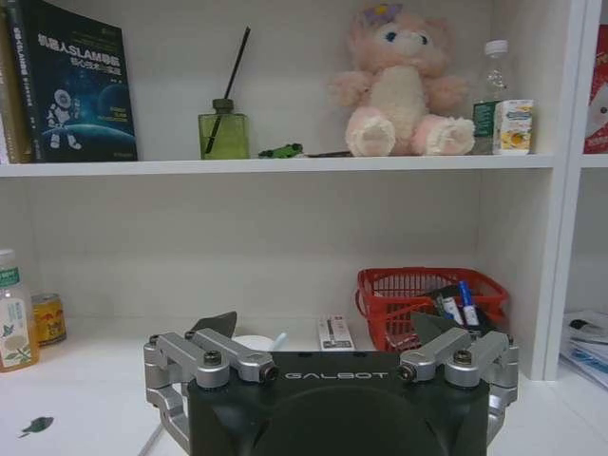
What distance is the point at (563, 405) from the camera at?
20.4 in
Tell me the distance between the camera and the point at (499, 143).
22.1 in
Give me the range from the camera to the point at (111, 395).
21.1 in
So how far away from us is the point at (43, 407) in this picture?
20.2 in
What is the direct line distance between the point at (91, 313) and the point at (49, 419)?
15.5 in
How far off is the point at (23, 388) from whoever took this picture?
22.3 in
